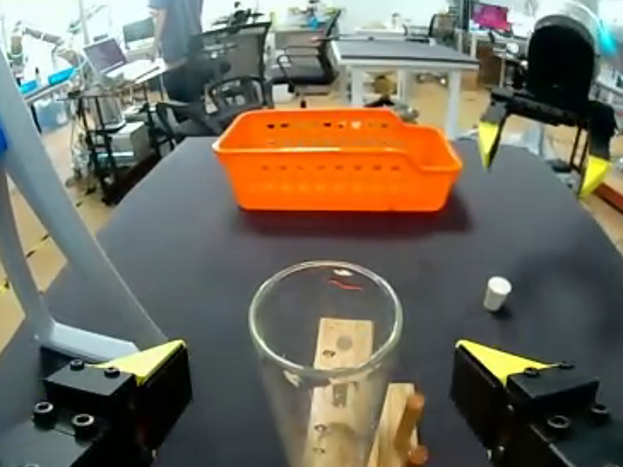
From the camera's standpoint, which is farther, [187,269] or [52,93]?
[52,93]

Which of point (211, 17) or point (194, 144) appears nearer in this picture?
point (194, 144)

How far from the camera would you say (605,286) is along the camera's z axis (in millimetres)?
305

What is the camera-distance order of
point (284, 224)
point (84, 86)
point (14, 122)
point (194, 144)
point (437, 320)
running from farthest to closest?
1. point (84, 86)
2. point (194, 144)
3. point (284, 224)
4. point (437, 320)
5. point (14, 122)

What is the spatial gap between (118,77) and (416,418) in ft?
6.298

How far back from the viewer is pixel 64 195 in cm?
17.6

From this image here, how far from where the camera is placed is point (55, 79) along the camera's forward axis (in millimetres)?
2281

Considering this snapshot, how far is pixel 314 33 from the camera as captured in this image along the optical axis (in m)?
3.303

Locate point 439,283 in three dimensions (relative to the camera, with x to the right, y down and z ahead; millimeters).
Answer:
(125, 50, 340)

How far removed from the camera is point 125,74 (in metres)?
1.656

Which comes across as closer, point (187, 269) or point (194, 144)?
point (187, 269)

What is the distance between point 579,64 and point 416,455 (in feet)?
1.099

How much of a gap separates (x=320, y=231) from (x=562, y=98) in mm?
299

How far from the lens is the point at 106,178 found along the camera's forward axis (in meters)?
2.179

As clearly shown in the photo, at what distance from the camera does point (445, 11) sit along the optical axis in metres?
4.146

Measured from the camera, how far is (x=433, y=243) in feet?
1.278

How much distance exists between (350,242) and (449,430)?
23.1cm

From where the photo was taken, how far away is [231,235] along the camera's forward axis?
0.419 metres

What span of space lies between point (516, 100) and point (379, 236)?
0.210m

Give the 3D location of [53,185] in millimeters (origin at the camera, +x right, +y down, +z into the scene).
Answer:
(-147, -25, 168)

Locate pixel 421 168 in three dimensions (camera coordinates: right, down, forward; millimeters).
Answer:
(123, -72, 389)

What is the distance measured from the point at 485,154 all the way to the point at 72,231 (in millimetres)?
312

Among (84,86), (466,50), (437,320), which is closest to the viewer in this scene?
(437,320)
